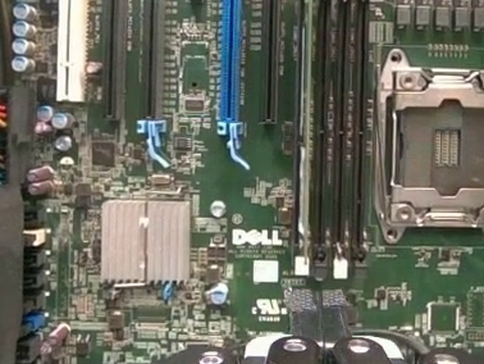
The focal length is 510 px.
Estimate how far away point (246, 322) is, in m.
0.27
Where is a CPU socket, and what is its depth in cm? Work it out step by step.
Location: (443, 124)
Endpoints: (446, 69), (446, 227)
Size in pixels = 227 - 69 = 158 px
True size ≈ 8.4 cm
Distance from the camera = focal length * true size / size in pixels = 510 * 8.4 / 158 = 27.1 cm
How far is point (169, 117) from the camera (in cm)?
27.0
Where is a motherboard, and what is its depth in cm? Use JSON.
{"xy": [287, 73], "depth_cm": 27.1}
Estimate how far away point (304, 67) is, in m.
0.27
